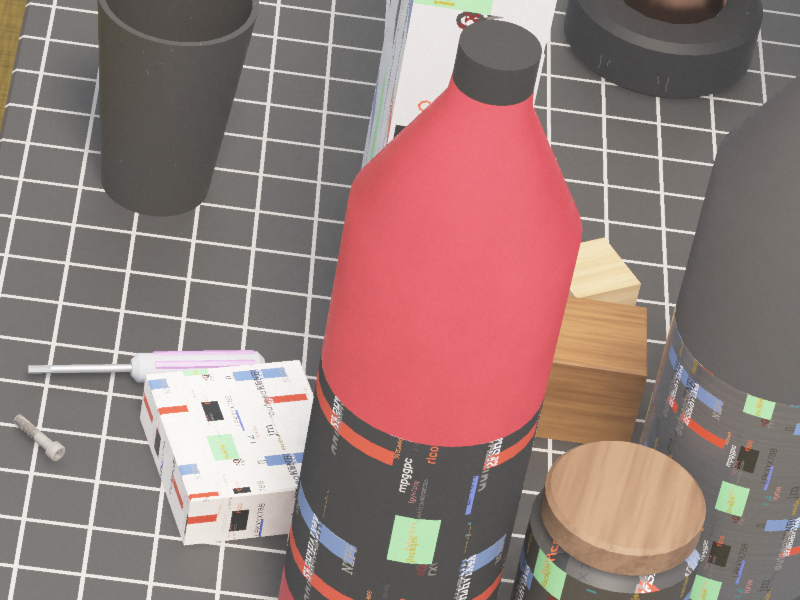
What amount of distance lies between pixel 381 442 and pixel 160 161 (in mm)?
331

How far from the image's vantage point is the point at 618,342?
1483mm

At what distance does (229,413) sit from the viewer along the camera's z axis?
143.9 centimetres

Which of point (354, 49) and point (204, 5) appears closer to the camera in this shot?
point (204, 5)

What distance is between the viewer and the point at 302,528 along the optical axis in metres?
1.321

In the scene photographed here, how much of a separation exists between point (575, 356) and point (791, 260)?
0.751 ft

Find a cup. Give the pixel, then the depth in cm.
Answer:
[167, 96], 152.0 cm

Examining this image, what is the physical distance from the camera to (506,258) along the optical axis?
1204 millimetres

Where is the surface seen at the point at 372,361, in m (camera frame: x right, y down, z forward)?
(-0.010, 0.023, 1.240)

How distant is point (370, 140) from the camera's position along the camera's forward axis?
1.545 m

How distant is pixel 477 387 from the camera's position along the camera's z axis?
1.237 meters

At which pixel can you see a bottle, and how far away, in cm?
[437,343], 122.1 cm

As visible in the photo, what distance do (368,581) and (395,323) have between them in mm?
131

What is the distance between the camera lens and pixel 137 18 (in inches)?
61.56

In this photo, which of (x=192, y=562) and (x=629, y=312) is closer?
(x=192, y=562)

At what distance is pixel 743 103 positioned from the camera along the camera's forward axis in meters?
1.714

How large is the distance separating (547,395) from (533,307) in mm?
263

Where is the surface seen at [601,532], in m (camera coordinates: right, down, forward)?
(0.079, 0.091, 1.297)
